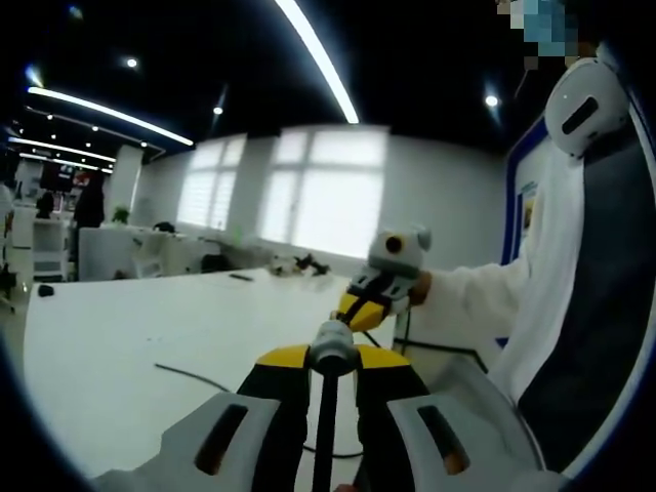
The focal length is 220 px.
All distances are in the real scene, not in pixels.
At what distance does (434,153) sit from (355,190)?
1092mm

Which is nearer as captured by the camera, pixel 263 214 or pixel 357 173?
pixel 357 173

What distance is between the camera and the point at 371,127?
8.012 feet

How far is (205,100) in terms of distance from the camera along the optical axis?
2379 mm

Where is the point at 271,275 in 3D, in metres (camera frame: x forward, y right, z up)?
(1.676, -0.479, -0.218)

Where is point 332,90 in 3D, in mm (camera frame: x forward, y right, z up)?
(1641, 14, 1468)

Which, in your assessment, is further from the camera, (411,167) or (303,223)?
(303,223)

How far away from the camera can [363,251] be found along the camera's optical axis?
8.141 ft

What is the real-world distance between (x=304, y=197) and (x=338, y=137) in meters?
0.908

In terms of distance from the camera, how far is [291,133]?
9.079 ft

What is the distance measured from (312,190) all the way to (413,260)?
2.525 m

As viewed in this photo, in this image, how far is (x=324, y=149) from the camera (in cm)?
262.4

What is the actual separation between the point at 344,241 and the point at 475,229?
1.561 metres

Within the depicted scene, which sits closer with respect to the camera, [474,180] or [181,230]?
[474,180]

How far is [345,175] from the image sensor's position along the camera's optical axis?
8.347ft

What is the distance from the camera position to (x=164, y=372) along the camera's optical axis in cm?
32.9

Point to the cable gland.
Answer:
[334, 346]

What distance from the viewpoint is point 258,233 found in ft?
9.456
